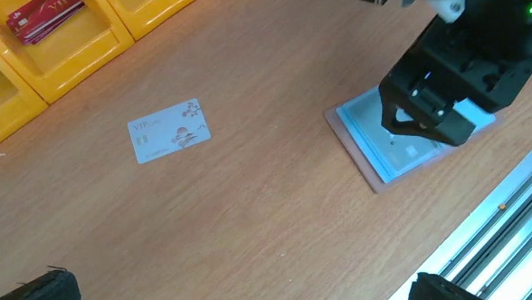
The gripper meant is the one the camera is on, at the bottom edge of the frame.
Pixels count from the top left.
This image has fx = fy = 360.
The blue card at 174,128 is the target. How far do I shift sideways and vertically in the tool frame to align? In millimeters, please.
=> Left 80 mm; down 64 mm.
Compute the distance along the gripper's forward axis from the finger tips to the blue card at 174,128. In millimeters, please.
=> 305 mm.
